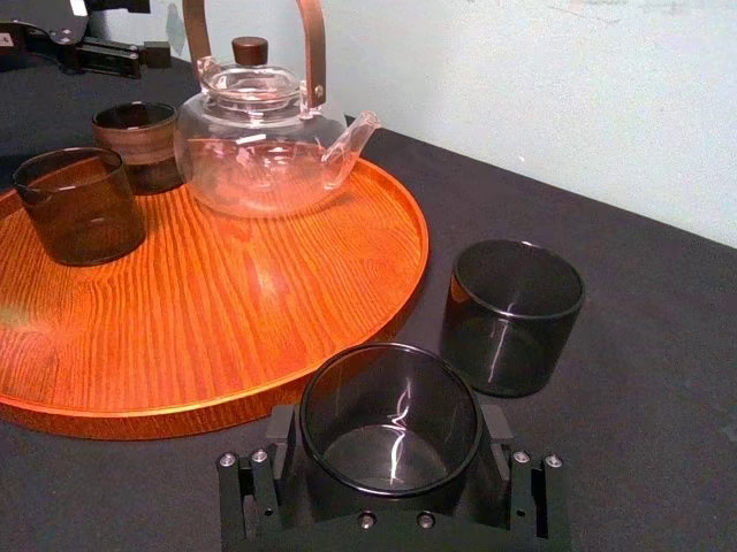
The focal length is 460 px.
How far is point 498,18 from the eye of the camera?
0.413 metres

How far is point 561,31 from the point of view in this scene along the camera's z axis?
38.3cm

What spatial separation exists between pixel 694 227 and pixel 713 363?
0.577 feet

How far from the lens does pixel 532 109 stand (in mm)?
430

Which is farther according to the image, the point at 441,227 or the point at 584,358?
the point at 441,227

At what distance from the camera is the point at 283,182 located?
340 mm

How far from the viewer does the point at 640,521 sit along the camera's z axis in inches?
7.48

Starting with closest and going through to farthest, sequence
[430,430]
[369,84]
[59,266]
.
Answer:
[430,430], [59,266], [369,84]

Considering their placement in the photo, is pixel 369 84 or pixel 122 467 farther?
pixel 369 84

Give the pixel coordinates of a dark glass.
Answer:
(390, 403)

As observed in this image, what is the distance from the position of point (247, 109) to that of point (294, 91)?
3.8 centimetres

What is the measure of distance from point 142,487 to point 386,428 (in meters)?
0.109

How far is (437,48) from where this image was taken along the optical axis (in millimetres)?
466

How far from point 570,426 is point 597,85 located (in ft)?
0.997

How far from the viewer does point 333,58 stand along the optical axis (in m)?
0.562

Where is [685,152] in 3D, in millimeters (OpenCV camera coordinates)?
(256, -106, 365)

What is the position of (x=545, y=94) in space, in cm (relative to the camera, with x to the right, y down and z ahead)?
(16.1, -17.4, 41.6)

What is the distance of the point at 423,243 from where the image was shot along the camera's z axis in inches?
12.65
